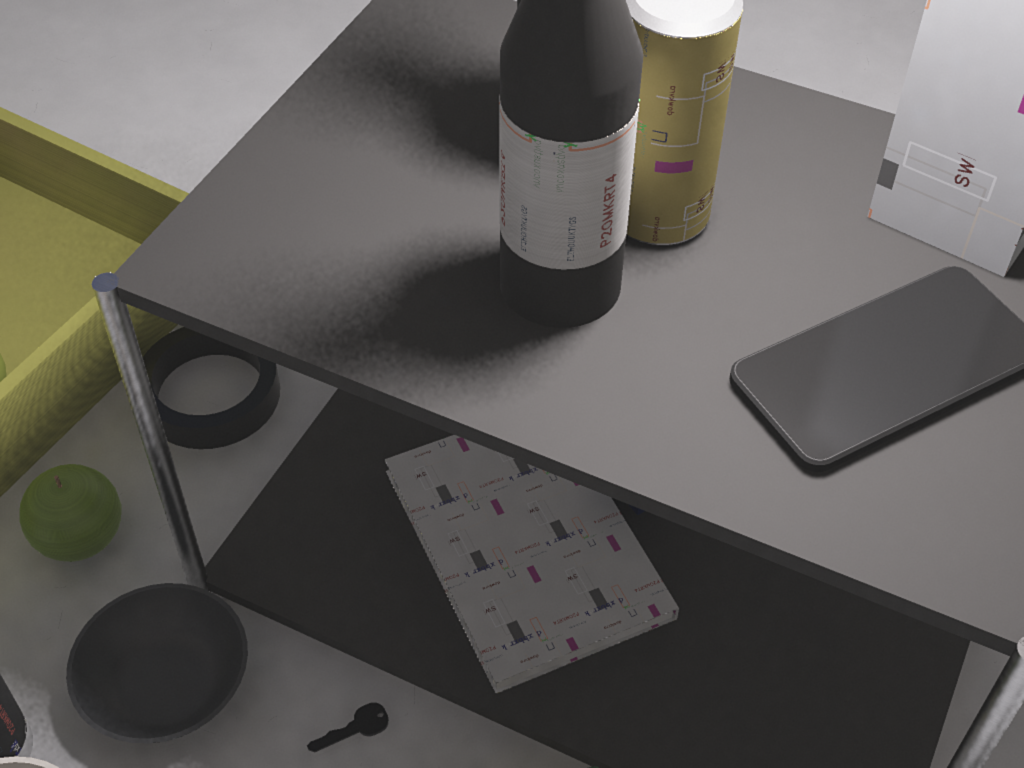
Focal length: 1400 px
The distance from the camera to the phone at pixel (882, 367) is 64.8 centimetres.
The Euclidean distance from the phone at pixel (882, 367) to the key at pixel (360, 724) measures 39.0 centimetres.
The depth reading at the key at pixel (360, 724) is 84.3 centimetres.
